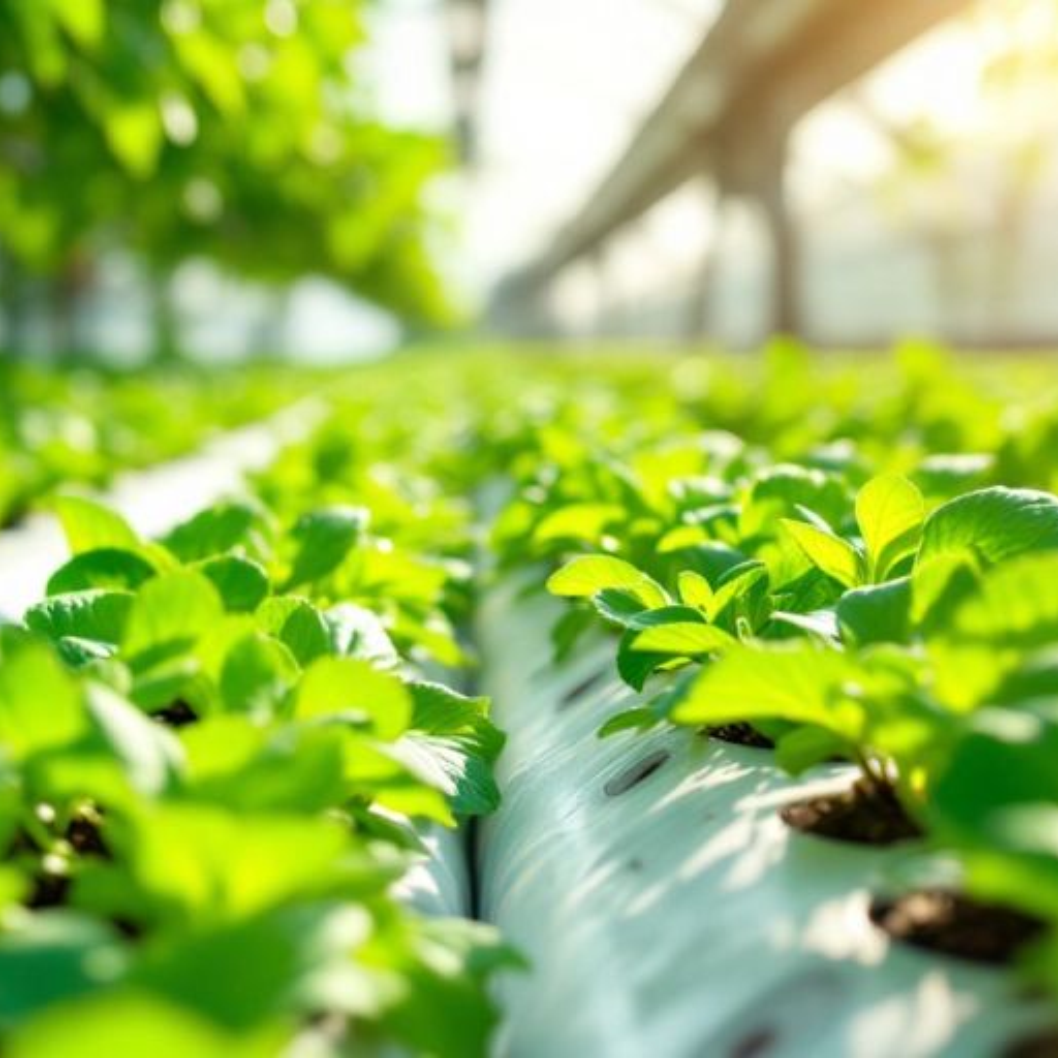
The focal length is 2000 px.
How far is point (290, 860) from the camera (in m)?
0.549
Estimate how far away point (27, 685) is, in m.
0.619
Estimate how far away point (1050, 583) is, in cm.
61.9
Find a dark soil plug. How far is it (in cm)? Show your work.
Location: (955, 926)
Edges: (870, 908), (1038, 939)
Size in pixels = √((1038 − 870)² + (939 − 908)²) = 171 px
Real size ≈ 5.2 cm
Depth = focal length × real size ÷ size in pixels = 2000 × 5.2 ÷ 171 = 60.8 cm
